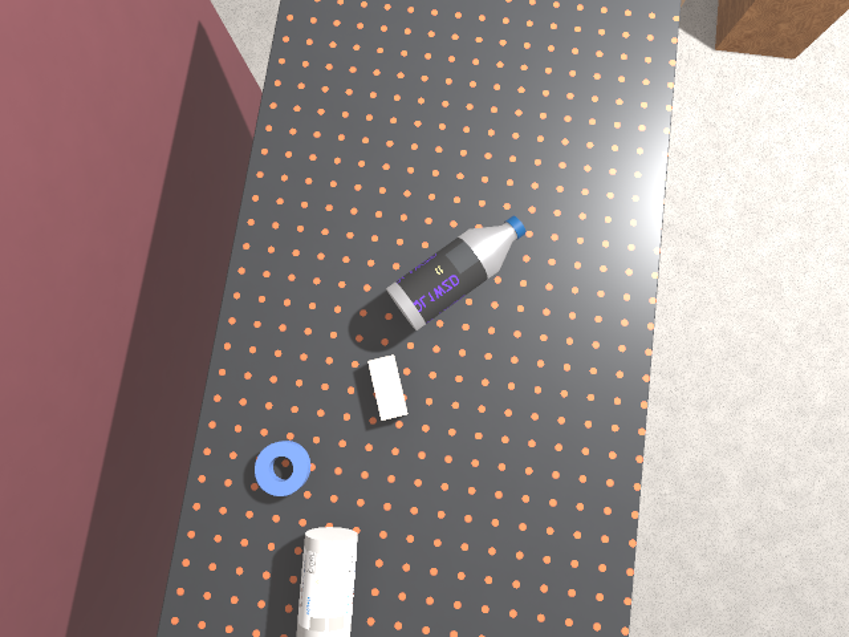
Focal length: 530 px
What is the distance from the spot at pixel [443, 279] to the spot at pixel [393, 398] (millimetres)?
169 millimetres

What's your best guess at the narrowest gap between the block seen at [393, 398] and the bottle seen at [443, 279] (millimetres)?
44 millimetres

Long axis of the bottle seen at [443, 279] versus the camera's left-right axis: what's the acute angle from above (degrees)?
36 degrees

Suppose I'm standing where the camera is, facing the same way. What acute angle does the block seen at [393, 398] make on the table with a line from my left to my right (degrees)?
76 degrees

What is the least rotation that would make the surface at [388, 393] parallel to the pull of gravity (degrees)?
90 degrees

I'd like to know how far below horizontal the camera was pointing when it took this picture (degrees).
82 degrees

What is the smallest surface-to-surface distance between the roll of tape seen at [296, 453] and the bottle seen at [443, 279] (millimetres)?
216 millimetres

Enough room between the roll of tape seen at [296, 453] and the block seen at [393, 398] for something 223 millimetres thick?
no

